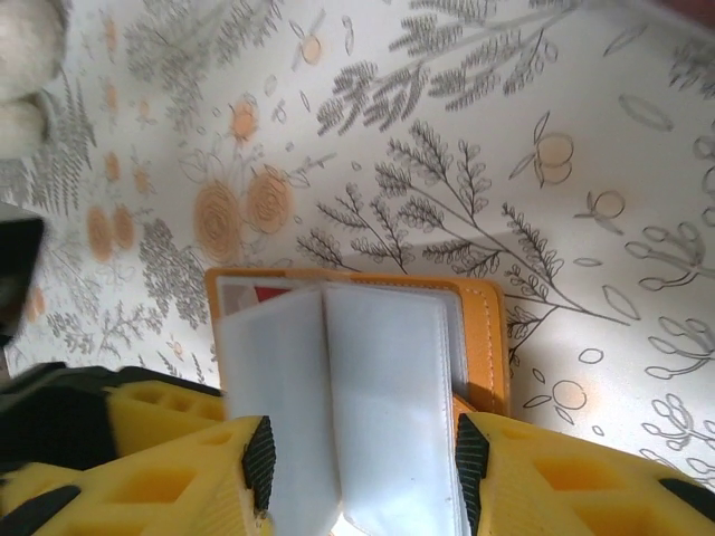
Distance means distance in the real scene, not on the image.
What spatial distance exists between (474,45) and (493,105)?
19 millimetres

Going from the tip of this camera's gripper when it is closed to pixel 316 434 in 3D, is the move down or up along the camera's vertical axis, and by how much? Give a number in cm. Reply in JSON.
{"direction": "down", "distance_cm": 2.4}

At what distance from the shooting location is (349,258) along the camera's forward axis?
0.169m

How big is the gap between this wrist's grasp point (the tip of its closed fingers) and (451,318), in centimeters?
5.3

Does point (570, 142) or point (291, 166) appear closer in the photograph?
point (570, 142)

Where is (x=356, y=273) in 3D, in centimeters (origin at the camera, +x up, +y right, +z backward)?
(-0.2, -0.1, -16.7)

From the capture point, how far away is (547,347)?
127mm

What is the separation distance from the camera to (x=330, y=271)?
0.175m

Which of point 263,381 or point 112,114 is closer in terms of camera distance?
point 263,381

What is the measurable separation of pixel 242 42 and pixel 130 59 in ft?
0.340

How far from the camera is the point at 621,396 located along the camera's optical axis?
11.7 cm

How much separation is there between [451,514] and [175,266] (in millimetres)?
193

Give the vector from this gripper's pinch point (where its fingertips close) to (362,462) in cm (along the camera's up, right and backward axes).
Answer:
(-3.7, -0.1, -6.7)

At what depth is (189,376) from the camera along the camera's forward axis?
0.261 m

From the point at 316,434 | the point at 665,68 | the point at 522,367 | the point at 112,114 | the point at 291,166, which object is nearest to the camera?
the point at 665,68

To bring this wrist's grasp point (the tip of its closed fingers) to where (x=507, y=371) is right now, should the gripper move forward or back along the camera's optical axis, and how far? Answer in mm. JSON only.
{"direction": "forward", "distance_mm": 34}

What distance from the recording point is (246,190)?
0.658 feet

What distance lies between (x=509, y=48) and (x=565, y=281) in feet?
0.220

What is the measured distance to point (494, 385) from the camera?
125mm

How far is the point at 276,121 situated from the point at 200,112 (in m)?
0.056

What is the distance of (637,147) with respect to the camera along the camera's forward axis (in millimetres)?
106

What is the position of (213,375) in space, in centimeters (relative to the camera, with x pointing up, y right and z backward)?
(-6.0, -8.2, -24.3)

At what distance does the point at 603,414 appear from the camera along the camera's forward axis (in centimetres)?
12.0

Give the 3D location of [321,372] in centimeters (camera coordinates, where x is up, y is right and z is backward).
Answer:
(-3.8, -1.4, -15.8)

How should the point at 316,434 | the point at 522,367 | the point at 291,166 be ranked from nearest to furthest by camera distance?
the point at 522,367 < the point at 316,434 < the point at 291,166

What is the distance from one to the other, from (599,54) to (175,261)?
0.224 meters

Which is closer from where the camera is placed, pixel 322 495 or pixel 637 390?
pixel 637 390
